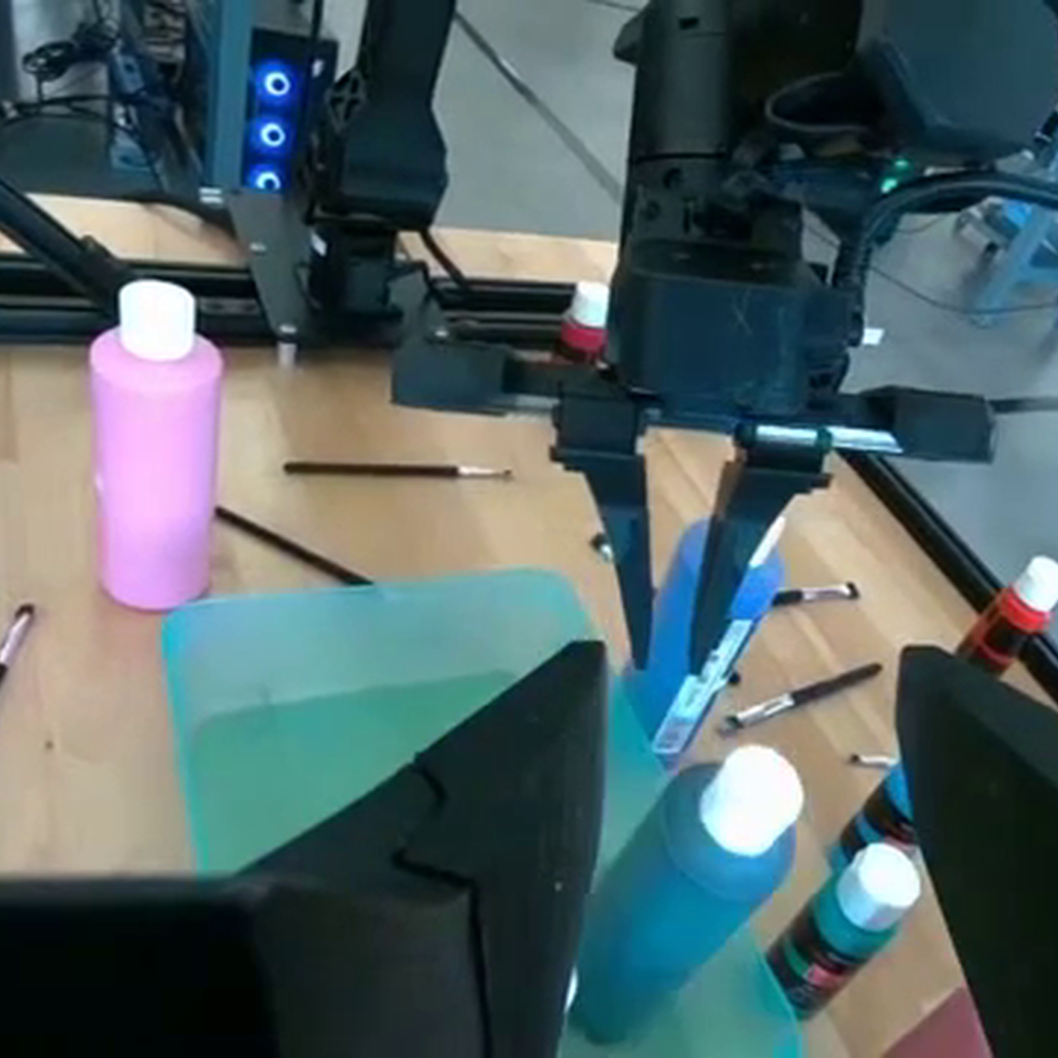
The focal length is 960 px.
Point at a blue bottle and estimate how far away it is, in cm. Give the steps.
Position in the image: (700, 865)
Edges: (623, 852), (733, 931)
Apparent span = sqrt((733 - 623)^2 + (931 - 852)^2) = 135 px
Physical span: about 4.6 cm
Distance = focal length * physical span / apparent span = 960 * 4.6 / 135 = 32.7 cm
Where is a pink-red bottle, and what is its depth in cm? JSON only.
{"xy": [154, 357], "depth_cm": 39.0}
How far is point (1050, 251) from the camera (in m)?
3.599
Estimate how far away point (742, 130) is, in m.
0.278
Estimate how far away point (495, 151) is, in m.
3.188
